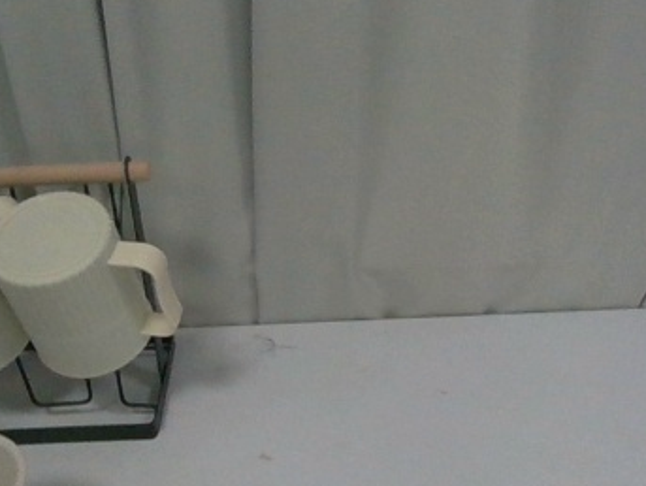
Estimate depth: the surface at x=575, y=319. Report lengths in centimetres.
65.4 cm or so.
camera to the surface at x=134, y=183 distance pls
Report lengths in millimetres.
Estimated at 490 mm.
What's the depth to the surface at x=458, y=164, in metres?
That's 0.582 m.
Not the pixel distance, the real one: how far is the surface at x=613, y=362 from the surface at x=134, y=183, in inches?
Straight line: 15.3 in.
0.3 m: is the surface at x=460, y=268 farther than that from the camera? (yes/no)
yes
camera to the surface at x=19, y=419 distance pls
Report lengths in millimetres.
Roughly 521 mm.
